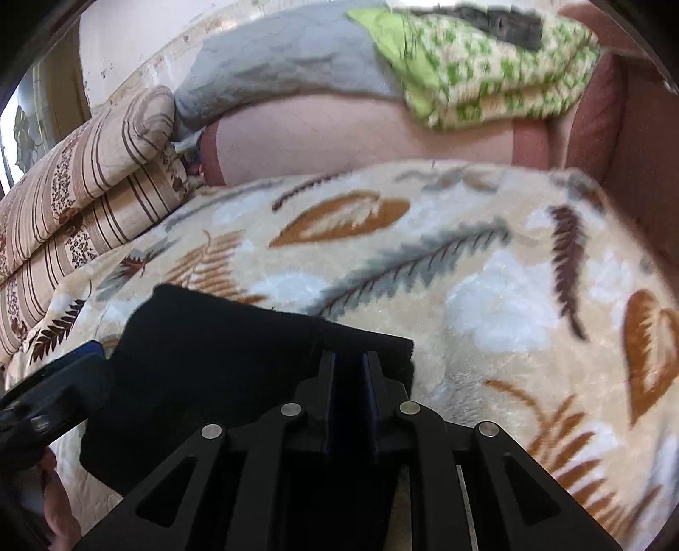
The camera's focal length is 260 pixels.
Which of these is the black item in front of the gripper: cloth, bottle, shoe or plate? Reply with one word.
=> Cloth
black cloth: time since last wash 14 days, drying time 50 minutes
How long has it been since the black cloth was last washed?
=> 14 days
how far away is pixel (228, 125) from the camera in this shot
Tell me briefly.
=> Roughly 46.4 centimeters.
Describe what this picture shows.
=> A black gripper is in front of a folded black cloth on a cream leaf-patterned cover, with pillows and folded fabrics piled behind it.
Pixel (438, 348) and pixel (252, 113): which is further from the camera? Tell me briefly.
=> That would be pixel (252, 113).
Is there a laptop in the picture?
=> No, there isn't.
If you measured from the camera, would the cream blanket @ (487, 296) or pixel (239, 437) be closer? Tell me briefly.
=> pixel (239, 437)
